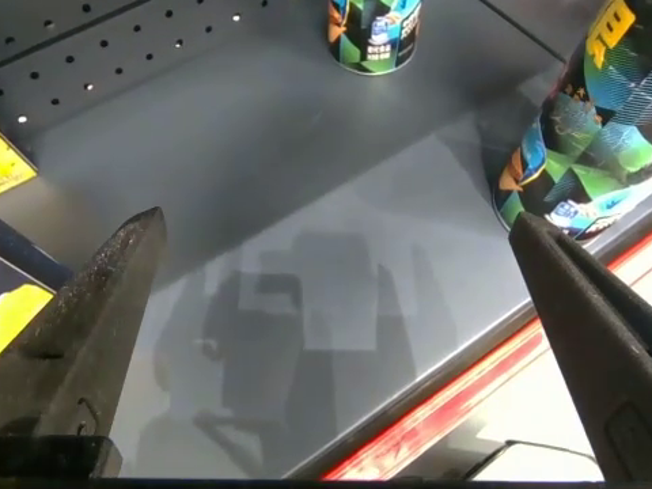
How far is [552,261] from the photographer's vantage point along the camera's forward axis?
0.107m

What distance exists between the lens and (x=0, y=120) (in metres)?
0.261

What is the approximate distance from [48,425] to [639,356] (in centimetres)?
9.9

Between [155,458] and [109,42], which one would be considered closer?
[155,458]

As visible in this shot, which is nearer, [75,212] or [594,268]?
[594,268]

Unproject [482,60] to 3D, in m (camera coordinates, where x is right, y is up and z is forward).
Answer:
(0.119, 0.140, 0.343)

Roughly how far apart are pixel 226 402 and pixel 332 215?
0.124m

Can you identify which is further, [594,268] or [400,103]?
[400,103]

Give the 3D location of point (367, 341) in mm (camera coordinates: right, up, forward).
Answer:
(22, -52, 238)

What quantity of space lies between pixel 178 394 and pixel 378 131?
0.208 meters

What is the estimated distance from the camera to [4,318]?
0.168 m

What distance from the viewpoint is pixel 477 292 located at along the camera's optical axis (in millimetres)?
253

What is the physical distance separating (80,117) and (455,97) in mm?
269

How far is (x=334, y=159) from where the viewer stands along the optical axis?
29.3cm

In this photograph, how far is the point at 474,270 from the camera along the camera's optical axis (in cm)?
25.9

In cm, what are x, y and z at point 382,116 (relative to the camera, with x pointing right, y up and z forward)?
(3.9, 8.9, 31.2)

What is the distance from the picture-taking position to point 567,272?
0.331ft

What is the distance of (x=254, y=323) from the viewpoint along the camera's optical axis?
0.788 ft

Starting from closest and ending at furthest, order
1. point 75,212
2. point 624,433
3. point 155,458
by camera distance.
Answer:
point 624,433 < point 155,458 < point 75,212

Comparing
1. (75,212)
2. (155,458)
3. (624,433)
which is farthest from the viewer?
(75,212)

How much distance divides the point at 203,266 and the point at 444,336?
141 mm

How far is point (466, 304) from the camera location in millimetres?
249

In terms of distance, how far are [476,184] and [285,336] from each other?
15.4 cm
